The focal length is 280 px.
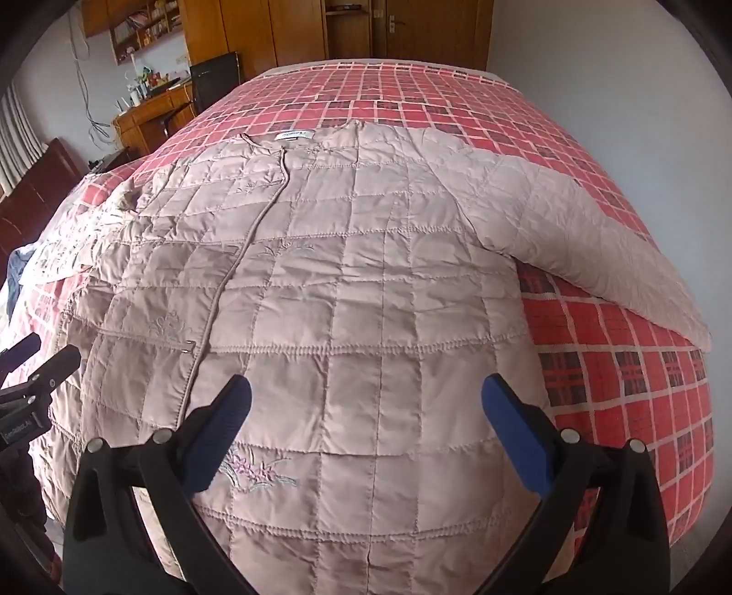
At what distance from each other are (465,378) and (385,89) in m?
0.563

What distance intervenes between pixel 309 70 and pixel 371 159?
0.512 metres

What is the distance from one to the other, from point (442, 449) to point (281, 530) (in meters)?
0.102

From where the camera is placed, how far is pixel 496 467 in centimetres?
13.6

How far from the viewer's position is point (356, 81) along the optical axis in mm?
471

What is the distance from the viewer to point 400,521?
0.385ft

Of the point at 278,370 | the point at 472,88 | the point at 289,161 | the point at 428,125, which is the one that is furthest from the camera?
the point at 472,88

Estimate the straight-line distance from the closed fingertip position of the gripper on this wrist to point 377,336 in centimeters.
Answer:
4.7

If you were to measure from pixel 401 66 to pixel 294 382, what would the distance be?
909 mm

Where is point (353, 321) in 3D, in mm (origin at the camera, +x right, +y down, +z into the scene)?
(-9, 14, 177)

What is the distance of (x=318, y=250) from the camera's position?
0.657 ft

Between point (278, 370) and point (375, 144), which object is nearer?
point (278, 370)

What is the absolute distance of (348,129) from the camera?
1.031 ft

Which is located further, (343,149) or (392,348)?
(343,149)

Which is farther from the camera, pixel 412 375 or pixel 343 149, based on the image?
pixel 343 149

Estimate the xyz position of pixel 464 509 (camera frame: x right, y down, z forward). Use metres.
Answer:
(0.055, 0.120, 0.121)

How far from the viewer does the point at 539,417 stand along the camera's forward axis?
2.89 inches

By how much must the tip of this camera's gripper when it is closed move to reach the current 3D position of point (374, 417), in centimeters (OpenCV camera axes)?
(0.3, 2.9, 1.8)

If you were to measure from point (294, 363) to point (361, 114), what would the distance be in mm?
373

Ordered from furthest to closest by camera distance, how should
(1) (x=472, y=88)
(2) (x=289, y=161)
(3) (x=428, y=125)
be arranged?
(1) (x=472, y=88), (3) (x=428, y=125), (2) (x=289, y=161)

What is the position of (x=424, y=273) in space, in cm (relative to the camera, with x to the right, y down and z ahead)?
(4.1, -1.9, 20.0)

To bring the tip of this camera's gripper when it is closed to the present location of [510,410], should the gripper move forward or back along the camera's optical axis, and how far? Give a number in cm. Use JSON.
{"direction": "back", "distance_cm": 4.7}

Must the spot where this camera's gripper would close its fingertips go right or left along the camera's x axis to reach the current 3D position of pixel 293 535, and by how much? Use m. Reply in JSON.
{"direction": "left", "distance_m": 0.041}

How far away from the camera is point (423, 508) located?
0.399 ft

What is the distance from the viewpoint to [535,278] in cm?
22.2

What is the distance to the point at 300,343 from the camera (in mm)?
166

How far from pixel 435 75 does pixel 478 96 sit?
0.560 feet
